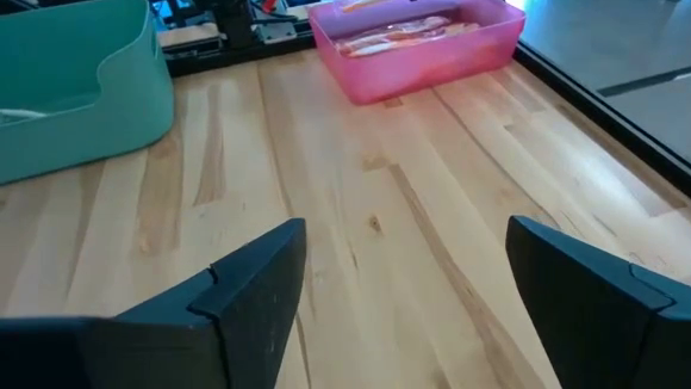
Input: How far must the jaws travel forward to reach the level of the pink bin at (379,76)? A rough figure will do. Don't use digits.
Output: thirty-eight centimetres
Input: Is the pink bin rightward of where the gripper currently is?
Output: nope
